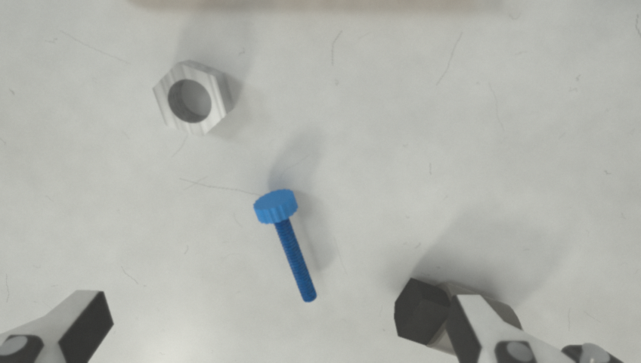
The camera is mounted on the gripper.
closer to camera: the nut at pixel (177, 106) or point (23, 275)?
the nut at pixel (177, 106)
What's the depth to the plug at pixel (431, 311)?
124 mm
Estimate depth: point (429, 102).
112 mm
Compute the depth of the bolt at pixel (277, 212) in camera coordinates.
113 mm
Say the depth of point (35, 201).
130 mm
